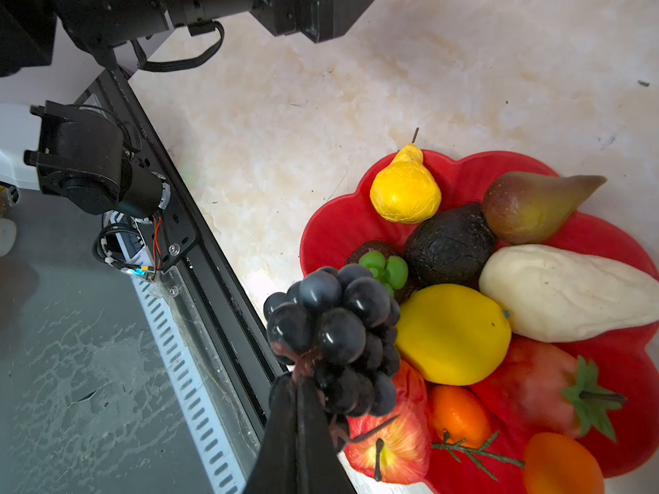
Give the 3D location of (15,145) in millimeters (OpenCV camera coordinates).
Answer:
(-276, -82, 208)

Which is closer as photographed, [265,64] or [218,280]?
[218,280]

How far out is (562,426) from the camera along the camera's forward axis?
0.191 meters

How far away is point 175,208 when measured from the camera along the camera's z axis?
35.6 centimetres

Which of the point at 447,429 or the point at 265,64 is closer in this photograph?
the point at 447,429

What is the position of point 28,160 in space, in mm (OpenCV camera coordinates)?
(-269, -72, 214)

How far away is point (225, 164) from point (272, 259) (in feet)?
0.484

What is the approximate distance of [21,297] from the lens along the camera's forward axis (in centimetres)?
40.3

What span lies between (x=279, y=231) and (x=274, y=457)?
0.276 m

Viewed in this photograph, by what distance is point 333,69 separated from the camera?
1.158ft

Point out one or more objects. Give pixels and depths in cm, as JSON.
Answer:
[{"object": "avocado", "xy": [447, 248], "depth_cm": 23.0}, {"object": "yellow pear", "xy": [403, 192], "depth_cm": 22.8}, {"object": "brown pear", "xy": [532, 204], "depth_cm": 20.6}, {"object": "cream pear", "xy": [571, 294], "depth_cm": 19.5}, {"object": "lemon", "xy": [452, 333], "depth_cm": 20.6}, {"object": "red apple", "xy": [391, 440], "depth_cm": 18.2}]

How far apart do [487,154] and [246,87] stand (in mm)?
318

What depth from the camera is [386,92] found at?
13.02 inches

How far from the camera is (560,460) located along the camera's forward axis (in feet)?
0.571

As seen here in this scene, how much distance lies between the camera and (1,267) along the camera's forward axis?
42.9cm

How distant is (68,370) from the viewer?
1.157 feet

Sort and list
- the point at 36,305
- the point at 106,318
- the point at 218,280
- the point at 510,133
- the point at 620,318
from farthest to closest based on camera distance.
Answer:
1. the point at 36,305
2. the point at 106,318
3. the point at 218,280
4. the point at 510,133
5. the point at 620,318

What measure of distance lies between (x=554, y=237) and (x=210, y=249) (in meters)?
0.346
